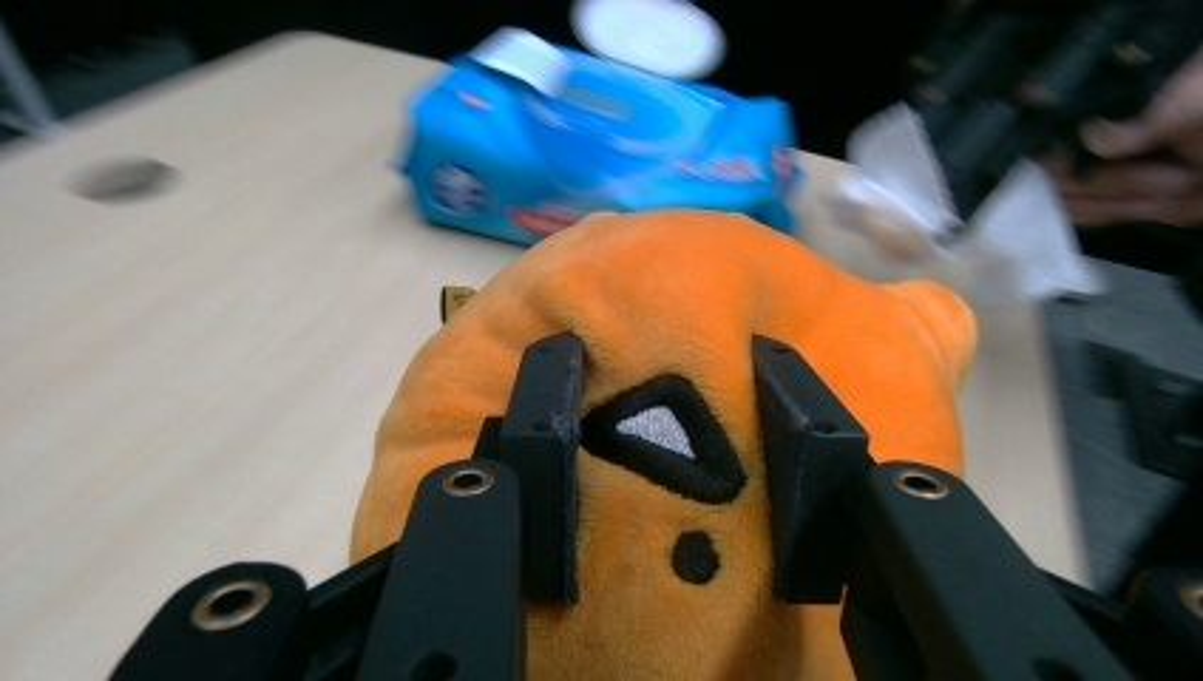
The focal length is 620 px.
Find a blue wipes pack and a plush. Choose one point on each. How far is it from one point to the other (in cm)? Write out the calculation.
Blue wipes pack: at (557, 134), depth: about 30.8 cm
Plush: at (662, 282), depth: about 9.7 cm
Gap across the image: about 9.9 cm
Depth gap = 30.8 - 9.7 = 21.1 cm
Distance = sqrt(gap across the image^2 + depth gap^2) = sqrt(9.9^2 + 21.1^2) = 23.3 cm
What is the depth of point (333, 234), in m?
0.340
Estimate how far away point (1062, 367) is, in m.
1.201
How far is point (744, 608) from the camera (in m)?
0.081
